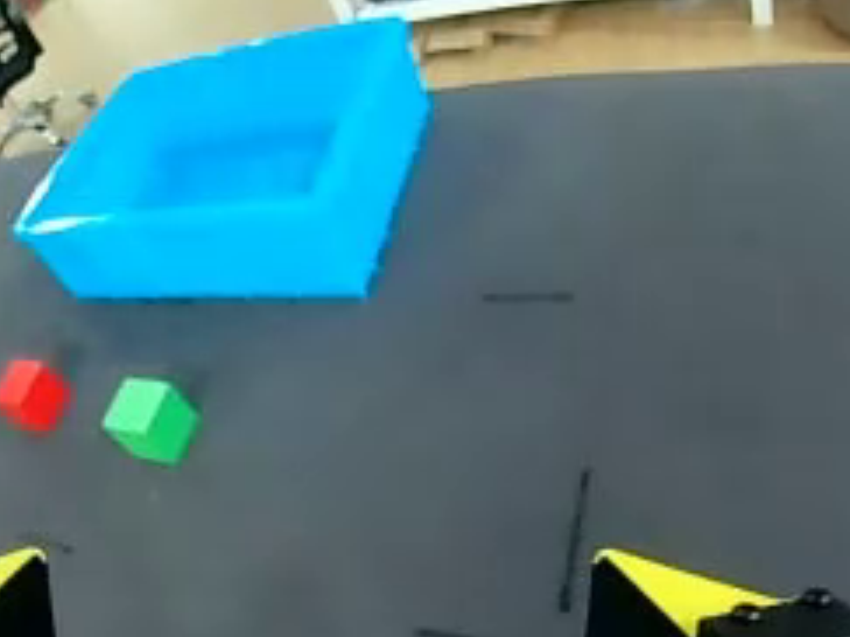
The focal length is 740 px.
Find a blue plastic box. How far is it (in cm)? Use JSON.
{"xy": [239, 173], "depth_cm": 50.7}
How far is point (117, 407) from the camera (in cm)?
36.2
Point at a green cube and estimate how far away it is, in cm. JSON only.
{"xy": [155, 421], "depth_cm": 34.9}
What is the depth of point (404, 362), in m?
0.349
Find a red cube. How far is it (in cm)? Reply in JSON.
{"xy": [29, 393], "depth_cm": 40.3}
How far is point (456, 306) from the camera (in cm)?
35.9
